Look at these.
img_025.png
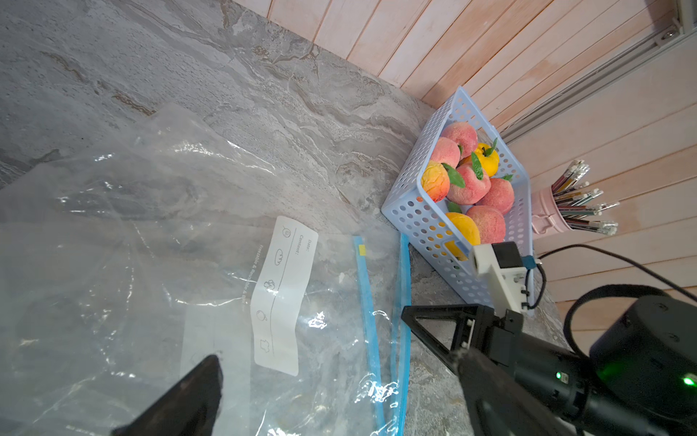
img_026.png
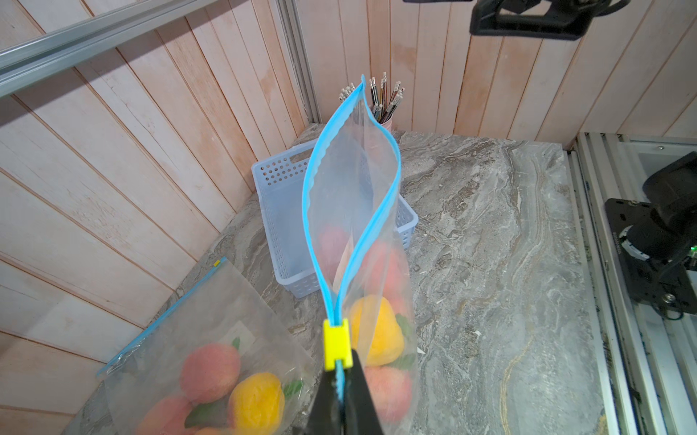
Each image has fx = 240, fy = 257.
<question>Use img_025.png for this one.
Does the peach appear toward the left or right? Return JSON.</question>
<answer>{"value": "right"}</answer>
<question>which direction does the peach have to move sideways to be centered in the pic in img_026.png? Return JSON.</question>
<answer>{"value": "right"}</answer>
